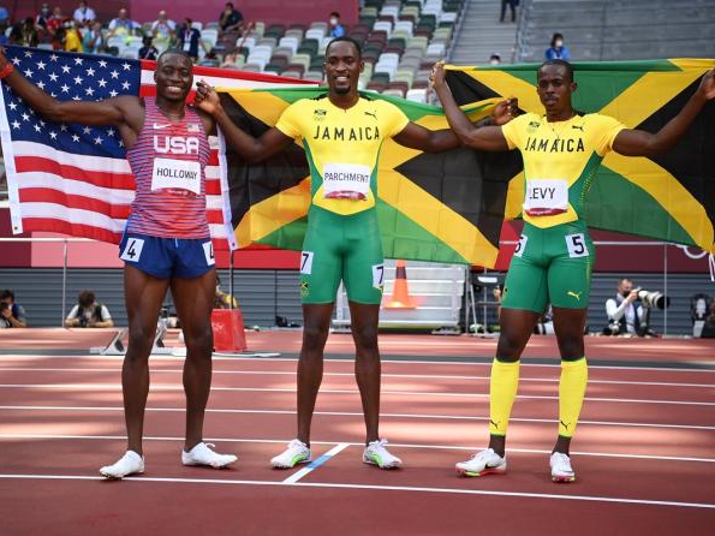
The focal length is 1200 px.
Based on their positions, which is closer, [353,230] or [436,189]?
[353,230]

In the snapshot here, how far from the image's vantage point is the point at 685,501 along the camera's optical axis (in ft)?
17.0

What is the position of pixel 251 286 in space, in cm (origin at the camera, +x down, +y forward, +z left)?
(32, 2022, 179)

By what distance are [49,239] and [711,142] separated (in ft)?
47.9

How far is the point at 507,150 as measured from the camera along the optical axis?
6.99m

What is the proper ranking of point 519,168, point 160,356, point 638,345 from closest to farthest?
point 519,168 < point 160,356 < point 638,345

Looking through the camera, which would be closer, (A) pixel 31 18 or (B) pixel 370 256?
(B) pixel 370 256

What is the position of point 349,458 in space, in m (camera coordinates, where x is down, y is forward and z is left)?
(1.00, 6.25, 0.04)

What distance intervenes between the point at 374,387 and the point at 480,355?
306 inches

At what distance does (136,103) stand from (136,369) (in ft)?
4.41

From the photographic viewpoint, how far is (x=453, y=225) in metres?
7.34

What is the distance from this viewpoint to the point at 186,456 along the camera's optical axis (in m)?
5.97

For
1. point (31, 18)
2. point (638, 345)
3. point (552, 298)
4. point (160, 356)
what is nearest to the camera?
point (552, 298)

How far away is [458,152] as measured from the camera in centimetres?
733

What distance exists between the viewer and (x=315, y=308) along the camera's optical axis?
6.09 metres

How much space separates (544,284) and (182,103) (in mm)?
2029

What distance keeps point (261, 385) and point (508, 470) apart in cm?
436

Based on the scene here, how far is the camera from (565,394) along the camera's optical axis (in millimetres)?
5957

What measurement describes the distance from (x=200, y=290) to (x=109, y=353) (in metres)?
7.38

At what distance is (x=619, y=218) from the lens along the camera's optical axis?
7215 mm

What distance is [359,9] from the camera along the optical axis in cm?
2942

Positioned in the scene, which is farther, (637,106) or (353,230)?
(637,106)

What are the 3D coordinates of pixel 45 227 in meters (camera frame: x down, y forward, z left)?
(-0.23, 6.69, 1.75)
